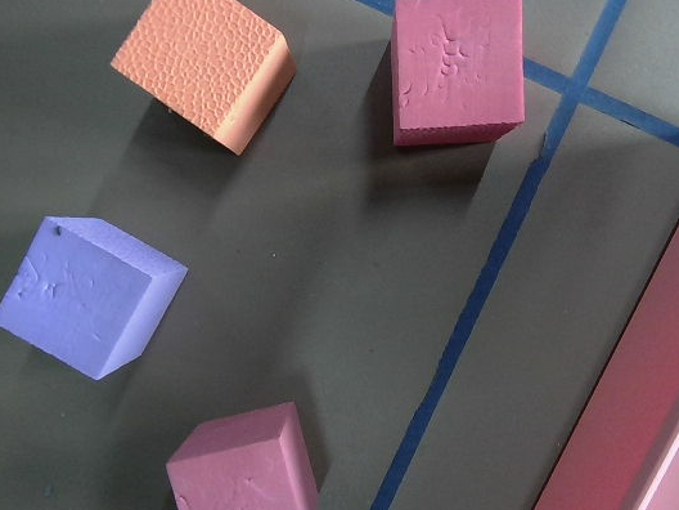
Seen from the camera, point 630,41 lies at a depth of 33.6 centimetres.
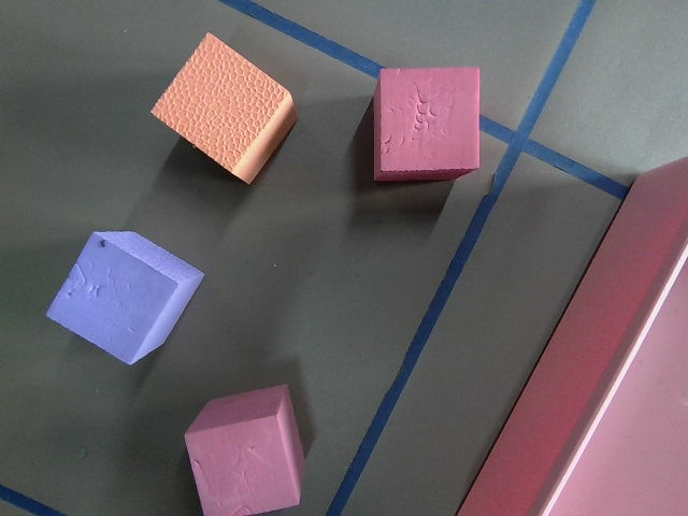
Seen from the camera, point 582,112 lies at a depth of 35.8 centimetres.
